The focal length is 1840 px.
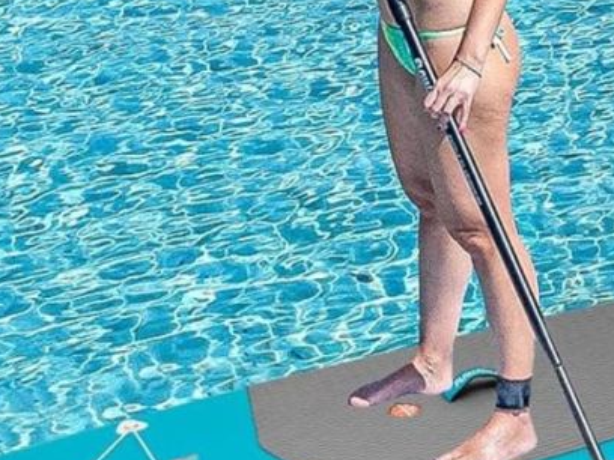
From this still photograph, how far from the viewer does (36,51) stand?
8708mm

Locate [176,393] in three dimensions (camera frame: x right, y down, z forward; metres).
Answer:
(-0.41, 0.52, 5.81)

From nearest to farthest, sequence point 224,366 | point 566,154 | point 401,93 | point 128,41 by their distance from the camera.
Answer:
point 401,93, point 224,366, point 566,154, point 128,41

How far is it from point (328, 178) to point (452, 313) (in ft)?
7.73

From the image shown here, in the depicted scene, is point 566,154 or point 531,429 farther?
point 566,154

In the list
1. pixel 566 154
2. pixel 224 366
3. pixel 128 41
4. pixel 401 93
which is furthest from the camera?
pixel 128 41

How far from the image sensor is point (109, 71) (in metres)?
8.44

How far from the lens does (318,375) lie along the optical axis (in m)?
5.20

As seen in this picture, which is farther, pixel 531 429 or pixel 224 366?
pixel 224 366

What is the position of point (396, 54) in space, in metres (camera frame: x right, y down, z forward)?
(0.21, -0.42, 4.41)

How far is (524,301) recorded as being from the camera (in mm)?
4205

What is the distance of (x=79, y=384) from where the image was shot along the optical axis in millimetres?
5875

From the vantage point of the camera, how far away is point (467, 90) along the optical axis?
4197 millimetres

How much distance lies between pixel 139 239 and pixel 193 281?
0.42 metres

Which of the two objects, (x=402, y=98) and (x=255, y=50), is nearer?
(x=402, y=98)

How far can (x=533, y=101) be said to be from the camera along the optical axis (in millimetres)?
7906

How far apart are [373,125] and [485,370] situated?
2819 millimetres

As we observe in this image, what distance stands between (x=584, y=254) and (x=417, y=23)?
7.92 ft

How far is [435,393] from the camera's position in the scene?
5.04 m

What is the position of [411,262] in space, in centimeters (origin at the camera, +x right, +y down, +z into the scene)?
(37, 11, 653)

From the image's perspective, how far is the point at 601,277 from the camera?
6382 mm

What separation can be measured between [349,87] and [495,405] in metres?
3.51

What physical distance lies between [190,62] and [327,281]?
2344 mm
